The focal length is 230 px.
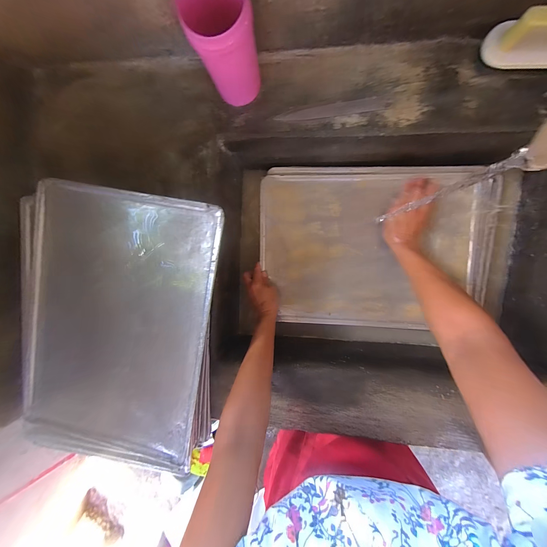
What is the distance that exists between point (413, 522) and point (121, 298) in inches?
18.47

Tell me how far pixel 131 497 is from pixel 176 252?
214.9 centimetres

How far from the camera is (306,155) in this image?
1.596ft

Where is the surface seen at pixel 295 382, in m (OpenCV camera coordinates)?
(0.044, 0.218, 0.466)

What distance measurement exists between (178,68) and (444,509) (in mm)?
701

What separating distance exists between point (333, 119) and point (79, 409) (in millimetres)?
721

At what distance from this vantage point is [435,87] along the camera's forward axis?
15.03 inches

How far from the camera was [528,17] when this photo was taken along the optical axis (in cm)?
29.7

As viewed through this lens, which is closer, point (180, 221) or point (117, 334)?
point (180, 221)

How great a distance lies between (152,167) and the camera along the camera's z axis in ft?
1.49

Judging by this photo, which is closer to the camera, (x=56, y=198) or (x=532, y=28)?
(x=532, y=28)

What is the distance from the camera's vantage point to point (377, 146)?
0.44 metres

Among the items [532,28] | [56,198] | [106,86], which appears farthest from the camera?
[106,86]

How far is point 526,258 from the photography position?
19.06 inches

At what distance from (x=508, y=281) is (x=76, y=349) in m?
0.91

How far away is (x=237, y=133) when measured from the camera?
0.43 meters

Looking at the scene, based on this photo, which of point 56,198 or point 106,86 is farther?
point 106,86

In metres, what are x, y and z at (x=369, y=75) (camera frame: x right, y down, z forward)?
(0.161, -0.332, 0.392)

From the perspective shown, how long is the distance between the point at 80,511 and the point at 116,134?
7.714 ft

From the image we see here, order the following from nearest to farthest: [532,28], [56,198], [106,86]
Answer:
[532,28] → [56,198] → [106,86]

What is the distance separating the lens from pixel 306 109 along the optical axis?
0.41m

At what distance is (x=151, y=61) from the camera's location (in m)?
0.43

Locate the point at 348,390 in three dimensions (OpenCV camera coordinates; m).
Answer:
(0.146, 0.226, 0.452)
